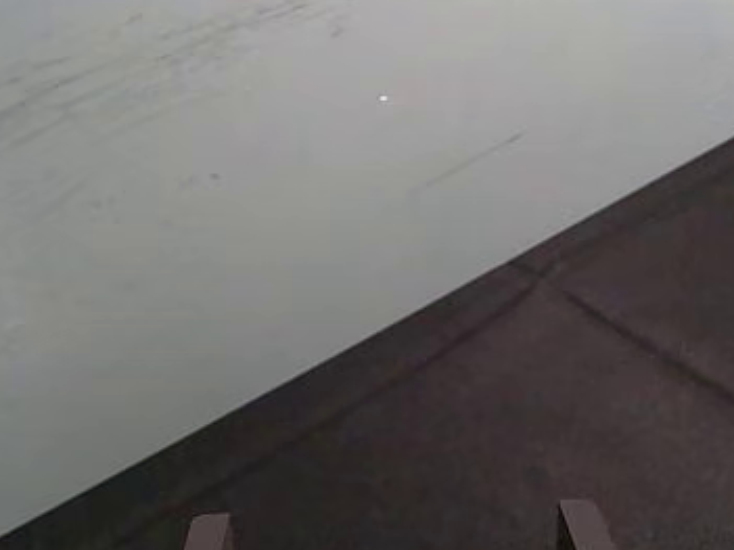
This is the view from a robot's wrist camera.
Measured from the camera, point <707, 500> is 34.7 cm away.
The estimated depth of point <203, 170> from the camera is 65.7 cm.
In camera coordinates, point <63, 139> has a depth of 62.3 cm.
